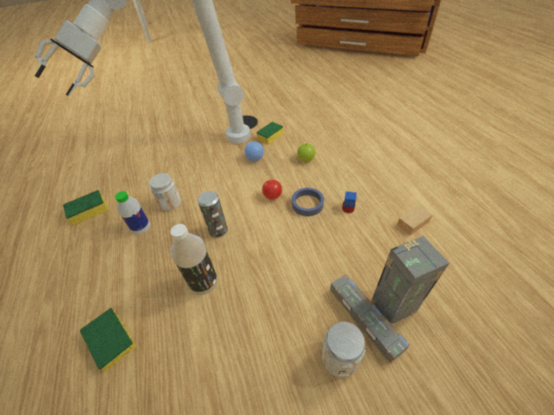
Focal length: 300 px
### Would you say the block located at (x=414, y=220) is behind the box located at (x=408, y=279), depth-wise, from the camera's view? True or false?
True.

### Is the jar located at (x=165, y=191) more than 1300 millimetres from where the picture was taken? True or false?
False.

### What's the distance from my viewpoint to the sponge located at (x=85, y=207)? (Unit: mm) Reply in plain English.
Looks like 875 millimetres.

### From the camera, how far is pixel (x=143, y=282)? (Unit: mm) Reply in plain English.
Around 738 millimetres.

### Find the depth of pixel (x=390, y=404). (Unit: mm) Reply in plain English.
537 millimetres from the camera.

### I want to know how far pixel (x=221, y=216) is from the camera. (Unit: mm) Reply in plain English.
Somewhere near 773 millimetres.

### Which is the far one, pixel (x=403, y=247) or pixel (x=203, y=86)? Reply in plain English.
I'd go with pixel (x=203, y=86).

